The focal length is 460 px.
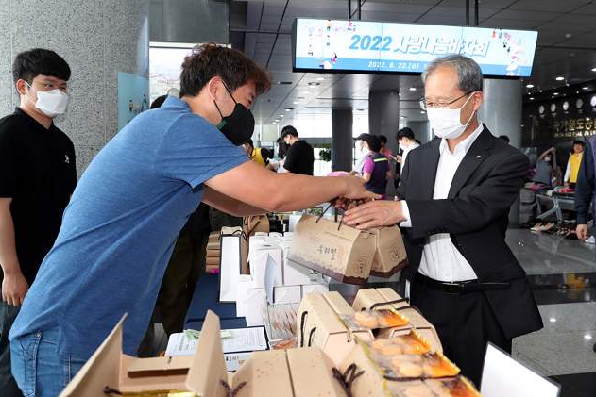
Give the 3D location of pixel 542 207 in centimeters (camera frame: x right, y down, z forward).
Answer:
(639, 25, 1196)

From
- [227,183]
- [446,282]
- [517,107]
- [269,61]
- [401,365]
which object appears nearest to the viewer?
[401,365]

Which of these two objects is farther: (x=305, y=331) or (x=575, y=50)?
(x=575, y=50)

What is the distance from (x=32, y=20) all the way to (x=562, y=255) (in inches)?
278

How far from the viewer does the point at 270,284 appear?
222 centimetres

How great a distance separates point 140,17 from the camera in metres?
3.37

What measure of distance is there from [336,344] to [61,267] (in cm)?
79

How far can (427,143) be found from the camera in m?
2.07

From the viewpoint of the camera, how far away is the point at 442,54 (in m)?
5.53

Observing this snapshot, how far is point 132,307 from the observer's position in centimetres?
133

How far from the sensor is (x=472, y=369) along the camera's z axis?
1800 millimetres

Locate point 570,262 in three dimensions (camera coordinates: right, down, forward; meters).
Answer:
(3.72, 0.88, 6.26)

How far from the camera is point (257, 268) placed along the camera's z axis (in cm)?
218

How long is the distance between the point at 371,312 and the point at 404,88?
14838mm

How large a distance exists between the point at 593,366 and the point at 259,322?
2.76 m

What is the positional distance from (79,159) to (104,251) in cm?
190

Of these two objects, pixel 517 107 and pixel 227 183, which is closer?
pixel 227 183

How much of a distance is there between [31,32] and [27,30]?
0.8 inches

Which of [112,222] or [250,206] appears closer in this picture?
[112,222]

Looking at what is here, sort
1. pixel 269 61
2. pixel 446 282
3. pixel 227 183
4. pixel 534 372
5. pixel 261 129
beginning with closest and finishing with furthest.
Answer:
pixel 534 372 < pixel 227 183 < pixel 446 282 < pixel 269 61 < pixel 261 129

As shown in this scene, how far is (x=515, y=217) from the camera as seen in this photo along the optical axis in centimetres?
973

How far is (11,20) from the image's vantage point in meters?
2.64

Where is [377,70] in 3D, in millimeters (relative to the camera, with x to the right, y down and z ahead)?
(953, -1543, 5501)
